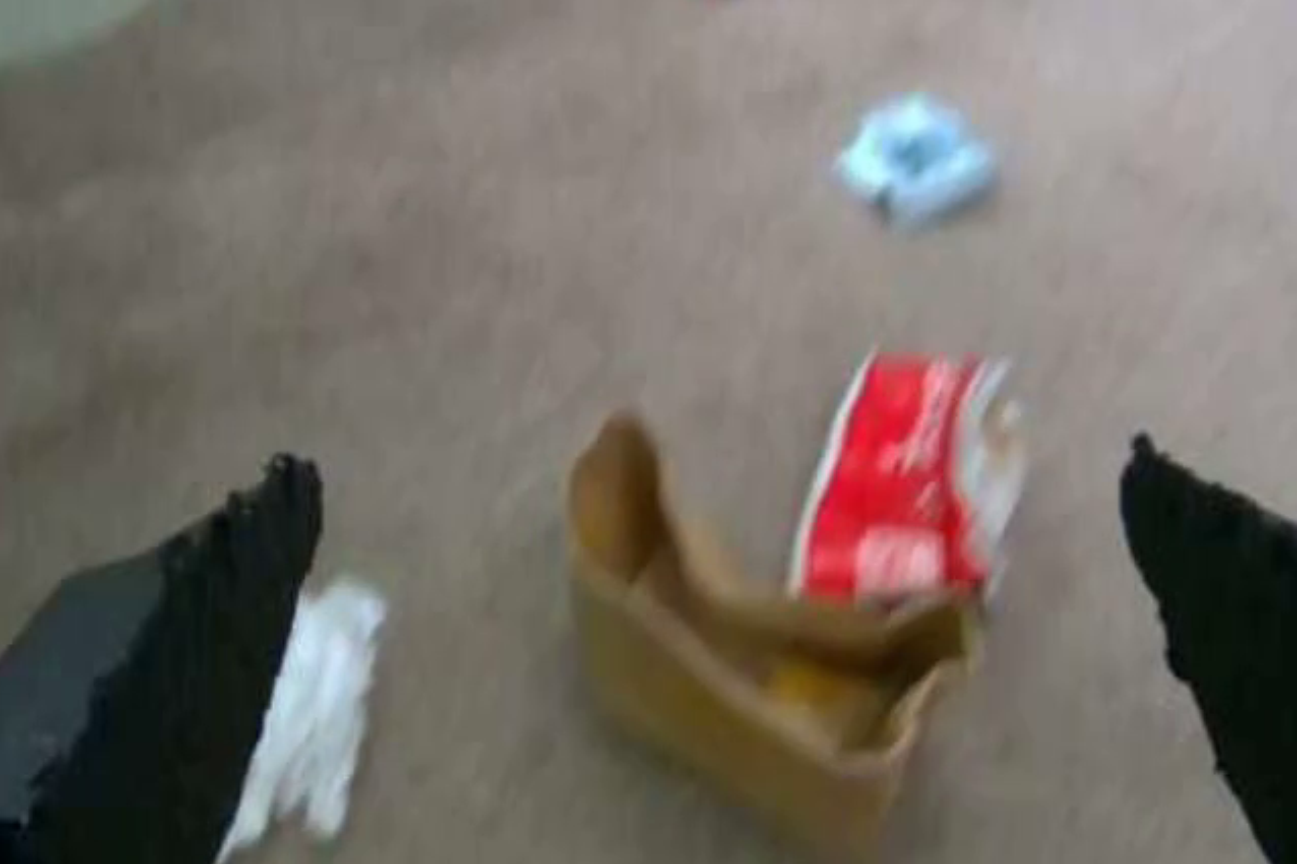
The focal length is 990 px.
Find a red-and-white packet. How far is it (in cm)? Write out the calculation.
Pixel: (921, 474)
Endpoints: (820, 464), (1019, 495)
Size in the image = sqrt((1019 - 820)^2 + (495 - 464)^2) = 201 px
Real size ≈ 9.8 cm
Distance = focal length * real size / size in the image = 990 * 9.8 / 201 = 48.3 cm
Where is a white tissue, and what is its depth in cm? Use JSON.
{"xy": [303, 755], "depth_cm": 37.6}
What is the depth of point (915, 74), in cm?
77.6
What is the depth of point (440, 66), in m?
0.736
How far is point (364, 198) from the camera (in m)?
0.625
